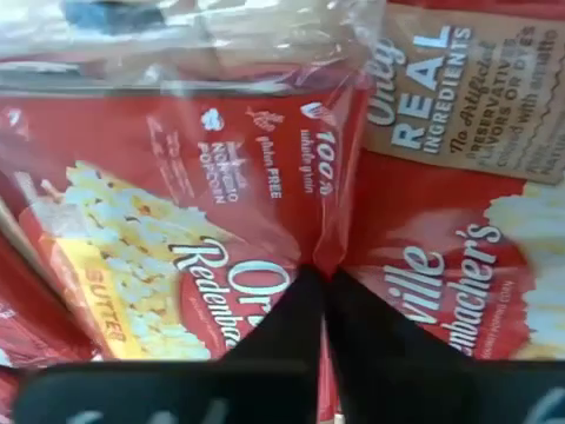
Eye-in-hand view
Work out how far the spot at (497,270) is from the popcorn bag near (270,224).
Measured point to point, the spot at (497,270) and the popcorn bag near (270,224) are 0.063 m apart.

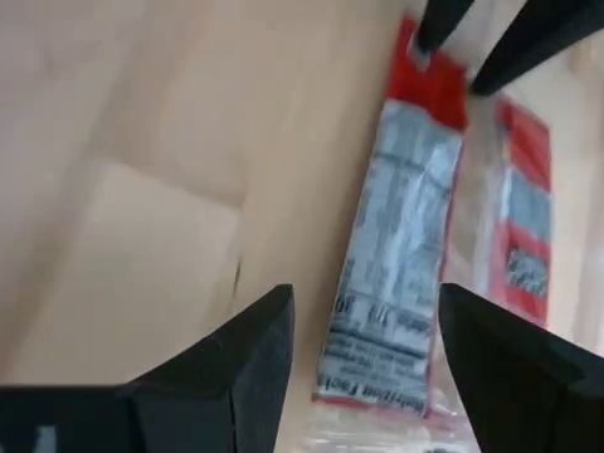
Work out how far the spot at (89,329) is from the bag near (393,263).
Measured point to point, the spot at (89,329) and the bag near (393,263) are 0.100 m apart.

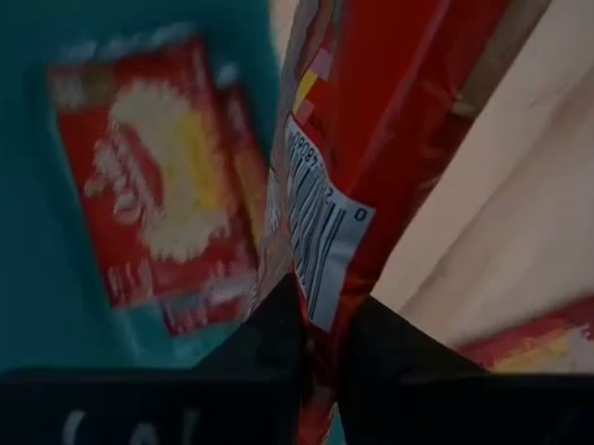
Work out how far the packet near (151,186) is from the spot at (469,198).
Measured point to point, the packet near (151,186) and the spot at (469,198) are 0.221 m apart.

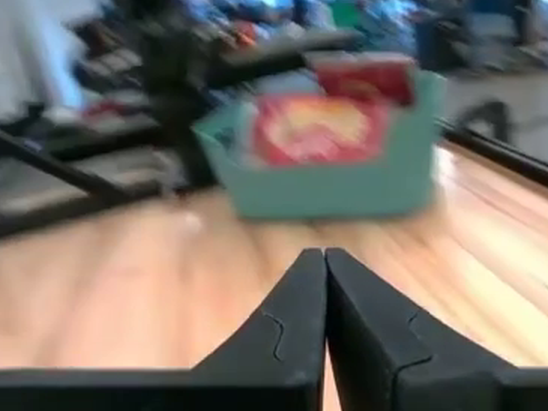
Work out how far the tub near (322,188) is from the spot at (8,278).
Measured point to point, the tub near (322,188) and the spot at (8,278) are 0.405 m apart.

